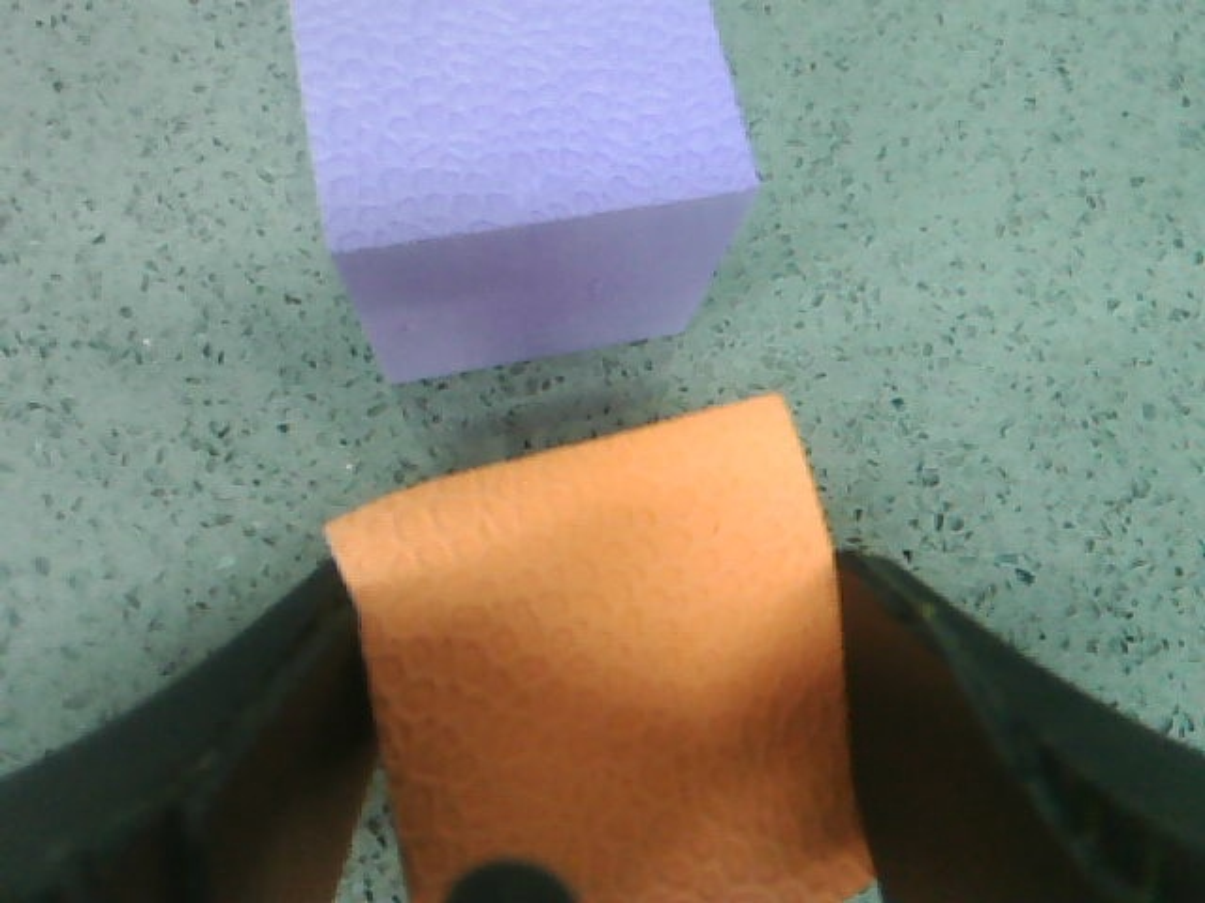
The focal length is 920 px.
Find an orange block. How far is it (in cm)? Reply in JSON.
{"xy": [599, 621], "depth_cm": 10.6}
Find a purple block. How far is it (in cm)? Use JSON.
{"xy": [533, 164], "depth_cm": 12.9}
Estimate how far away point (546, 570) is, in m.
0.106
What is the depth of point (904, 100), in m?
0.209
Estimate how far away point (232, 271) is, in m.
0.184
